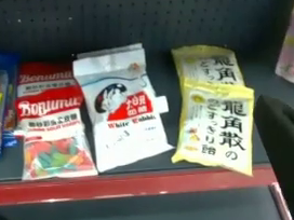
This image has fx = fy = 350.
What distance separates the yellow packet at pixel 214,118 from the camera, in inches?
Approximately 26.8 inches.
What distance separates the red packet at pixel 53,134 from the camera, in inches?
Approximately 23.8 inches.
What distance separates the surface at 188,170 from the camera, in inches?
Approximately 24.9 inches.
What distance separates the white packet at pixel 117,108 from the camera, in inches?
Approximately 25.3 inches.
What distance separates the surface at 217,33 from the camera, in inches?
Approximately 31.5 inches.
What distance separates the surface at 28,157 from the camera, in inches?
Approximately 23.2 inches.
